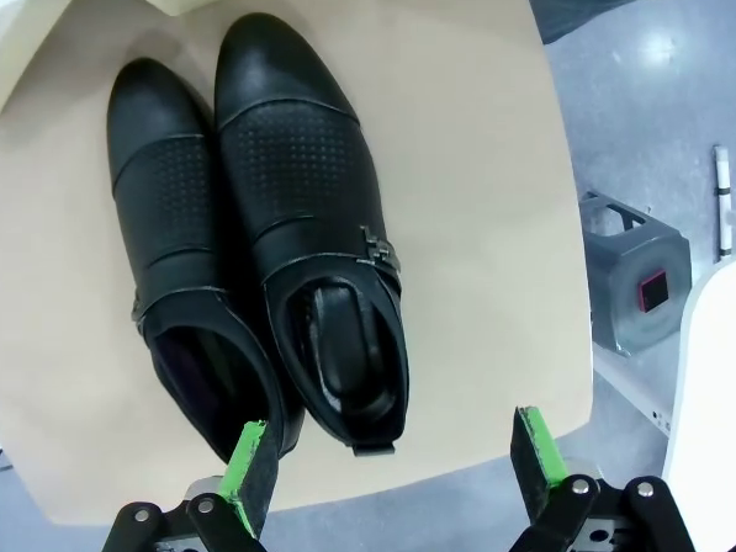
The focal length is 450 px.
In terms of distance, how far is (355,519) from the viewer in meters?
1.468

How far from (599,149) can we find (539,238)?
104.9 cm

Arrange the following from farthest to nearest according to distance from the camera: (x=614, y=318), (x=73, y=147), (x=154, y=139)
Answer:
(x=614, y=318) → (x=73, y=147) → (x=154, y=139)

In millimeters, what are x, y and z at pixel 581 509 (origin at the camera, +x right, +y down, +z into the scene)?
(46, 50, 79)

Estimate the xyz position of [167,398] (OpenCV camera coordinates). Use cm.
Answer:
(-16.5, 10.1, 33.3)

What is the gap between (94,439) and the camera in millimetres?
340

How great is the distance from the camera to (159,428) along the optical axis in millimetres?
340

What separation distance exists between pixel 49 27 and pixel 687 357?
556 millimetres

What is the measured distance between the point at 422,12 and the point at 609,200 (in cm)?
106.4

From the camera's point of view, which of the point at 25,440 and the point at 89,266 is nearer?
the point at 89,266

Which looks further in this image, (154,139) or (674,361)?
(674,361)

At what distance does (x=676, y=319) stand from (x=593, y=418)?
70.2 cm

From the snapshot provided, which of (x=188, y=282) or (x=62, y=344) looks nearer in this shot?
(x=188, y=282)

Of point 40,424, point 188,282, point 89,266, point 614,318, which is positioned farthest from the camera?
point 614,318

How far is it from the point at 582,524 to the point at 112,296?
33.9 centimetres

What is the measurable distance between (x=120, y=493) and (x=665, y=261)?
1.056m

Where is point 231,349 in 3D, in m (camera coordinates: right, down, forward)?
(-0.074, 0.039, 0.230)

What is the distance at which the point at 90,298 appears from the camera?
1.009 ft

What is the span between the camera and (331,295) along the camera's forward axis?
0.743 ft

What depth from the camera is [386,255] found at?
0.782 ft

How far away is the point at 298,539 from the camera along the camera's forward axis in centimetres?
148.1

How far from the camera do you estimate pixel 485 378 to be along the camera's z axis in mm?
346

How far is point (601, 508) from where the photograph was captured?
8.2 centimetres
